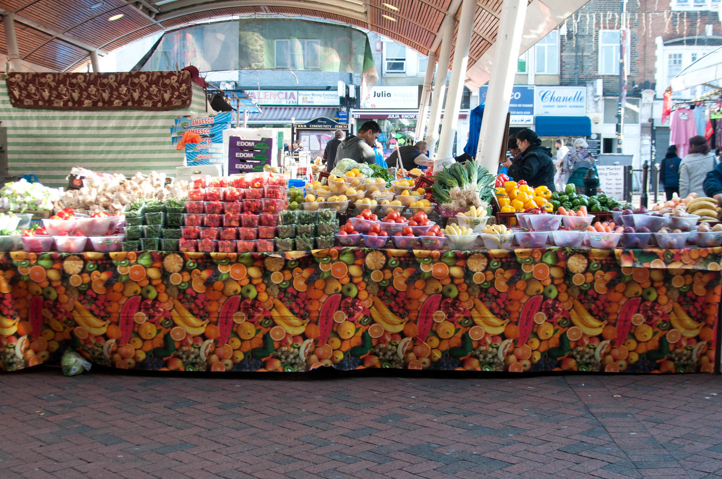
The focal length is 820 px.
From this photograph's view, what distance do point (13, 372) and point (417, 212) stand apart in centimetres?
325

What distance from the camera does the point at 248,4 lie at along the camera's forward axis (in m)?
21.6

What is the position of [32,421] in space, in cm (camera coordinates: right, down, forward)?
(-196, 109, 497)

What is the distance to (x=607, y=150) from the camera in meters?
39.6

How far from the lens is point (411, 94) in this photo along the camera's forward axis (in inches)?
1566

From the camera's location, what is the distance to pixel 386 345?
5941 millimetres

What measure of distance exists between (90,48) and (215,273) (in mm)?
18523

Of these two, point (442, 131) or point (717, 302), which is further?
point (442, 131)

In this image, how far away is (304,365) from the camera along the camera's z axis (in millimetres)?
5951

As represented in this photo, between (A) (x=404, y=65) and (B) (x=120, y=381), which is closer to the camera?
(B) (x=120, y=381)

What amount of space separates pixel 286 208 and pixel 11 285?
208 cm

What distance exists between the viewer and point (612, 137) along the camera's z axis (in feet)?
128

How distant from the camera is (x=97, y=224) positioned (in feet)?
20.8

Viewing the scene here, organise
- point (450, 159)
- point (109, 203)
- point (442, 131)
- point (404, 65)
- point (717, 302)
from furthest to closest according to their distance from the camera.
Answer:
point (404, 65)
point (442, 131)
point (450, 159)
point (109, 203)
point (717, 302)

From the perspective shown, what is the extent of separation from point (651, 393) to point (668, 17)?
37.0 m

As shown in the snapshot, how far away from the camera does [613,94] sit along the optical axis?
1553 inches

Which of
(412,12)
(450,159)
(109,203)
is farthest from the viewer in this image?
(412,12)

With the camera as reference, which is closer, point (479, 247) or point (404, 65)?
point (479, 247)

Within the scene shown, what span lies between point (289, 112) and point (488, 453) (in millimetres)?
36171

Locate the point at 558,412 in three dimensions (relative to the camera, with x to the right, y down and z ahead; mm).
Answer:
(1231, 1079, 5079)

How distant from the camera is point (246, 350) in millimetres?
5979

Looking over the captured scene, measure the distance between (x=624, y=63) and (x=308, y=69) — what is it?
73.9ft

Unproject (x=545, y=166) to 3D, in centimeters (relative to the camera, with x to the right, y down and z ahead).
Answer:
(206, -82, 907)
